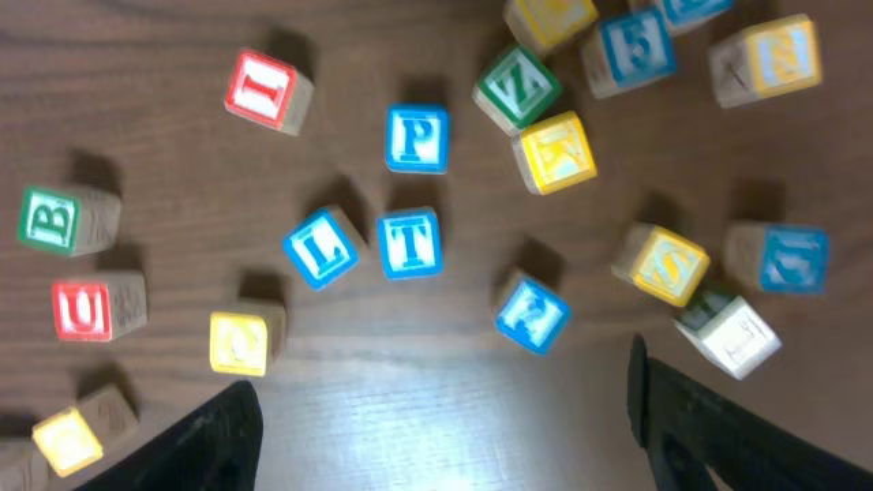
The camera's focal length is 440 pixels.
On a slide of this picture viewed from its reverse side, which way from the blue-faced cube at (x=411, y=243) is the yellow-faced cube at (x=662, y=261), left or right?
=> left
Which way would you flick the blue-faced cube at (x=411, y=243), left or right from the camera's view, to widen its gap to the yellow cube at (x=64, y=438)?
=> right
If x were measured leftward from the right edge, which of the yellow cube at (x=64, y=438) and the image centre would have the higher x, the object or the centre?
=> the object
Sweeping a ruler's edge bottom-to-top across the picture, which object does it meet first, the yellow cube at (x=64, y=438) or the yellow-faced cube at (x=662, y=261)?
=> the yellow cube
